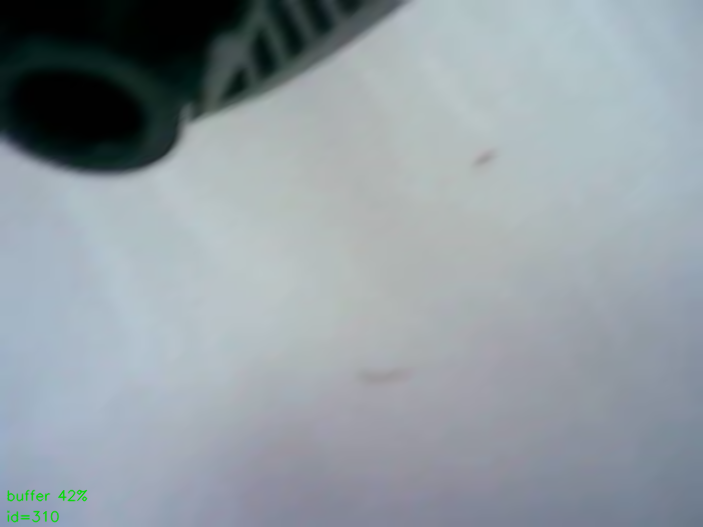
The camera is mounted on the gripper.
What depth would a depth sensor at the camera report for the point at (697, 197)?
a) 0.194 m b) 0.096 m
a
